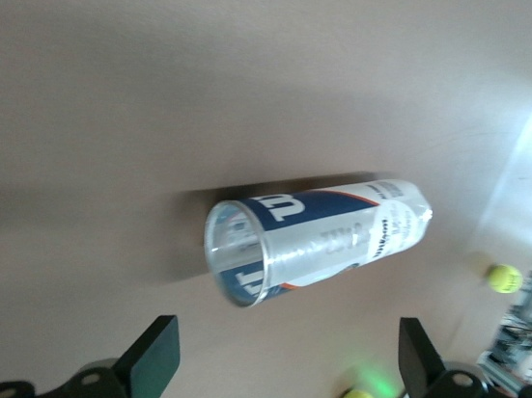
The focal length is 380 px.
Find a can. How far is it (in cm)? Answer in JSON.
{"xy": [314, 241], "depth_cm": 26.8}
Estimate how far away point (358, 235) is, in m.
0.300
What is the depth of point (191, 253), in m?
0.286
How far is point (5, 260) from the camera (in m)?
0.203
